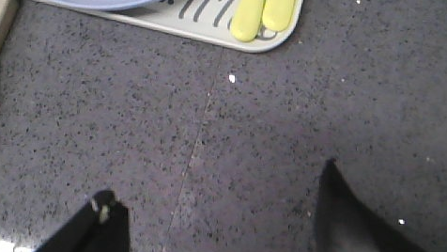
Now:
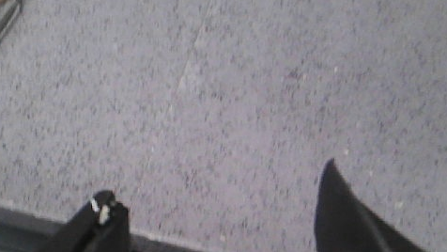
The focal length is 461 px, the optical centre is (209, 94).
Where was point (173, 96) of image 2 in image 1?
[165, 238]
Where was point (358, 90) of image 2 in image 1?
hidden
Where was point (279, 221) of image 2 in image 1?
out of view
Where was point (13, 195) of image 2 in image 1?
out of view
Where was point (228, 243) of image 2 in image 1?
out of view
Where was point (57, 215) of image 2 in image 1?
out of view
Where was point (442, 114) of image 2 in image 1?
out of view
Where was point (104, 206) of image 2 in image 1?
on the gripper
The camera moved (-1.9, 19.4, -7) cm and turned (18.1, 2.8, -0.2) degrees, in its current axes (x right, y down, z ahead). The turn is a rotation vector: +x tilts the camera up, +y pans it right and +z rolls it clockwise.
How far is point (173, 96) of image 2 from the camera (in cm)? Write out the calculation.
Match in image 1: (165, 238)
Lens distortion: small
With the camera's turn undone = (165, 238) rotated by (-18.1, -2.8, 0.2) degrees = (131, 424)
Parallax in y = 424 - 96 = 328 px
Pixels from centre = 424 - 94 = 330 px
Depth = (focal length × move down - pixels from centre × move ahead) / parallax = (461 × 19.4 - 330 × (-7)) / 328 = (8943.4 - (-2310)) / 328 = 11253.4 / 328 = 34.3 cm
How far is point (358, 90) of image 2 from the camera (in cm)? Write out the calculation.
Match in image 1: hidden, so can't triangulate
Depth by eye ≈ 34.4 cm
